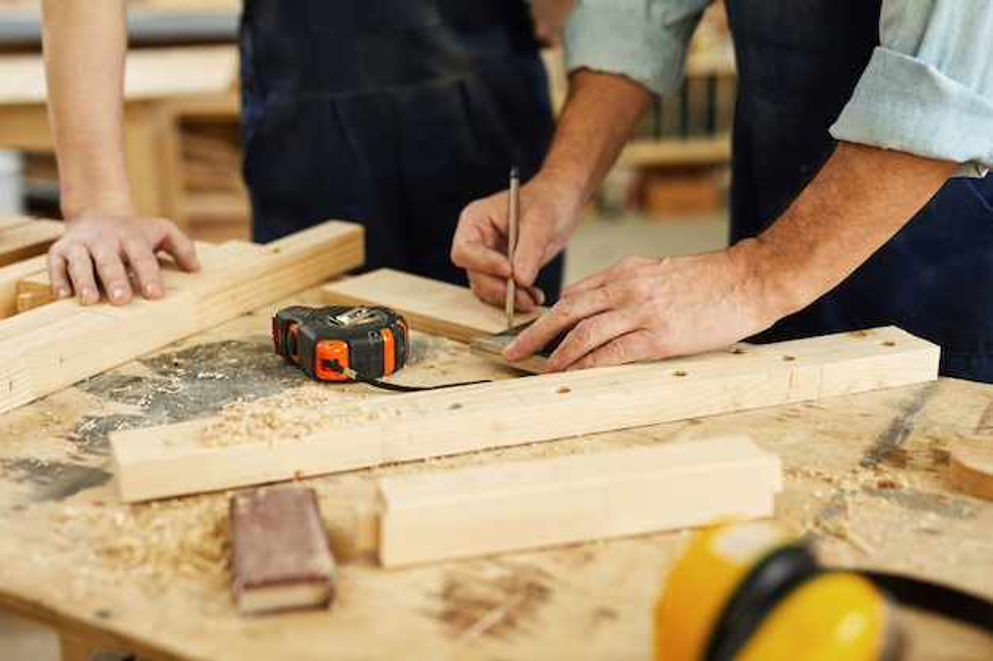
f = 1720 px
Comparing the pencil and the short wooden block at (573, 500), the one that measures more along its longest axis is the short wooden block.
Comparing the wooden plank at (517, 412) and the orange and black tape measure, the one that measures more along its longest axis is the wooden plank.
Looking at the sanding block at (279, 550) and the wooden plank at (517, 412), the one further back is the wooden plank.
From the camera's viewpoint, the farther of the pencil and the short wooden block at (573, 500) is the pencil.
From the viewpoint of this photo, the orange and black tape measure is 112.3cm away.
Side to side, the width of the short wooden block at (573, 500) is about 4.5cm.
